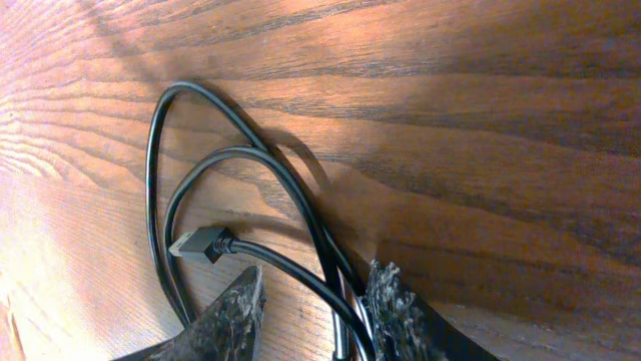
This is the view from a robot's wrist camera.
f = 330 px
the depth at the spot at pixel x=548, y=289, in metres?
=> Around 0.069m
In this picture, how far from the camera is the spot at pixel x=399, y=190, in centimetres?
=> Around 8.5cm
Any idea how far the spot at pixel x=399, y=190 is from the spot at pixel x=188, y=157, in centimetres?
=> Around 9.6cm
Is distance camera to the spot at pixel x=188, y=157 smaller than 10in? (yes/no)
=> Yes
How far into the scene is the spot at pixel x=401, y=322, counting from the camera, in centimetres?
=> Around 7.3cm
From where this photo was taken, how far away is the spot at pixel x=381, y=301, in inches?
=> Around 3.5in
